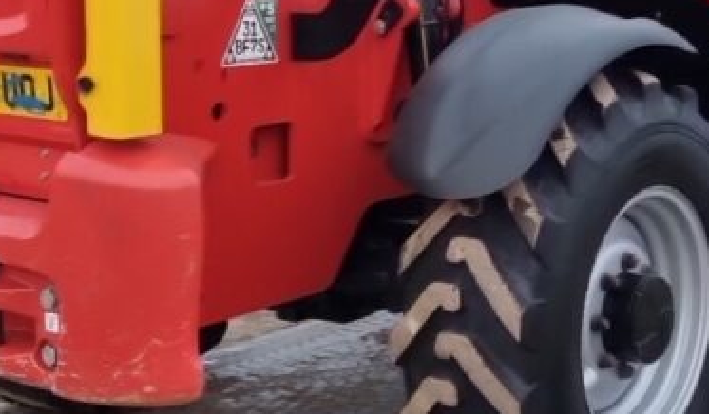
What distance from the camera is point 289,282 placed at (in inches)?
133

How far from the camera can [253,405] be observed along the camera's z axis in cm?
456

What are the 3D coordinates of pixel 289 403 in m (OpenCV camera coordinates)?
(-0.19, 0.60, 4.58)

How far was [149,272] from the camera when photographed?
295cm

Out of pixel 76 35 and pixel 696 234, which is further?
pixel 696 234

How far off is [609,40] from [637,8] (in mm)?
727

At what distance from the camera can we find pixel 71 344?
305cm

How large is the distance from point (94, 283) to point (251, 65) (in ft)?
1.83

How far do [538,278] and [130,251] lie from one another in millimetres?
821

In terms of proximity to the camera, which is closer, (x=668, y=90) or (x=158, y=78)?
(x=158, y=78)

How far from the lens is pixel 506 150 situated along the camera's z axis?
304cm

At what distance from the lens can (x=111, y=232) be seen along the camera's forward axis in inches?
116

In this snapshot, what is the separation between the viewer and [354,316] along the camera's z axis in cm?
383

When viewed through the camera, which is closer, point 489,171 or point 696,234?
point 489,171

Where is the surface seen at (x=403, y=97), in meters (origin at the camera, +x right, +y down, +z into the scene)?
(0.12, -0.26, 3.49)

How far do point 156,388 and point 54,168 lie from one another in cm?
50

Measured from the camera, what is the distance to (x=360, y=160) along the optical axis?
3431 mm

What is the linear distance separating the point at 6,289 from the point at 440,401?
94 centimetres

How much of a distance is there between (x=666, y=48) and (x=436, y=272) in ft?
2.86

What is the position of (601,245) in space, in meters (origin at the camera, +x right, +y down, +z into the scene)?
(0.54, 0.09, 3.24)

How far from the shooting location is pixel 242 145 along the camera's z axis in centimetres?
317
